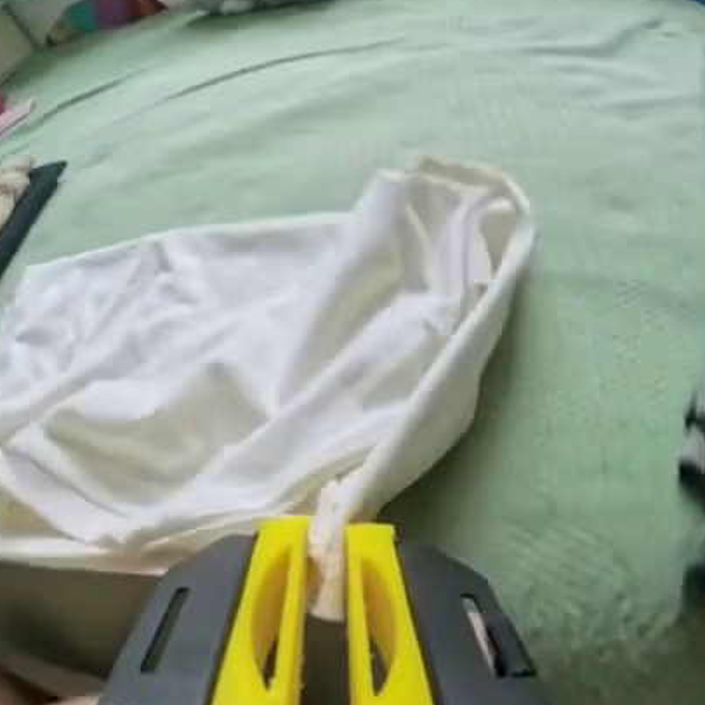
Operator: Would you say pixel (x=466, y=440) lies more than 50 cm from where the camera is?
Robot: No.
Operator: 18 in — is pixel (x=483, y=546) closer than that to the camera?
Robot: Yes.
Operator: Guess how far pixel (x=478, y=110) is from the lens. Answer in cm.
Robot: 44.1 cm.
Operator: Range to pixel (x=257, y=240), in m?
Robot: 0.349 m.
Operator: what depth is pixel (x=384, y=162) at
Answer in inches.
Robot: 15.4 in.
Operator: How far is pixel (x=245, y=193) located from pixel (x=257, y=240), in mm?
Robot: 85 mm.
